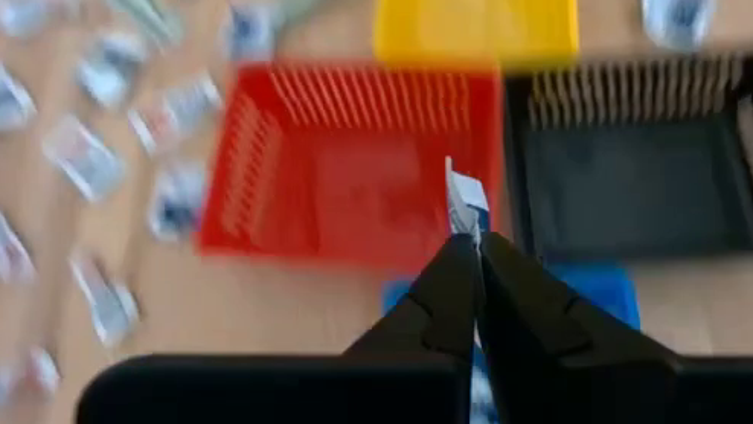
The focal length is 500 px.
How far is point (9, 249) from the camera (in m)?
0.32
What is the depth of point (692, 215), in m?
0.28
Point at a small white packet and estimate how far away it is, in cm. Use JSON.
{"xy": [76, 151], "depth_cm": 33.7}
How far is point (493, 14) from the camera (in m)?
0.34
